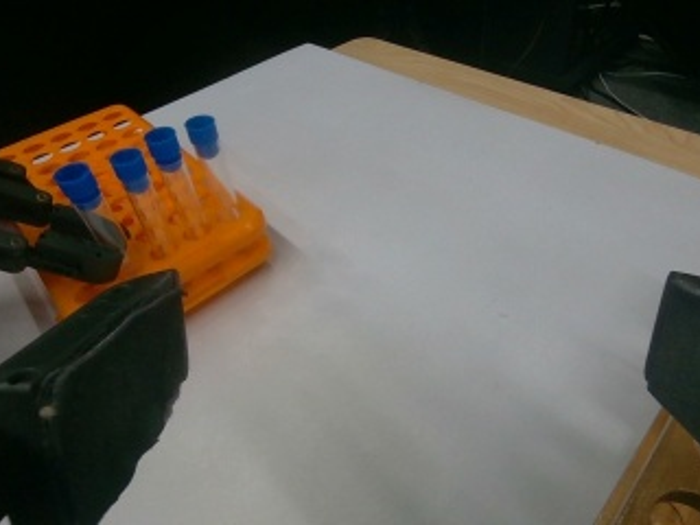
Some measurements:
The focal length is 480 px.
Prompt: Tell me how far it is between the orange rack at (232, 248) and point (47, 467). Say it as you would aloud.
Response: twenty-four centimetres

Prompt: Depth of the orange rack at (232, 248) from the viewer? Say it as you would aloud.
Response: thirty centimetres

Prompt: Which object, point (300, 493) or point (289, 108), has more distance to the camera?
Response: point (289, 108)

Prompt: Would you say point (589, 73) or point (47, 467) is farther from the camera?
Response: point (589, 73)

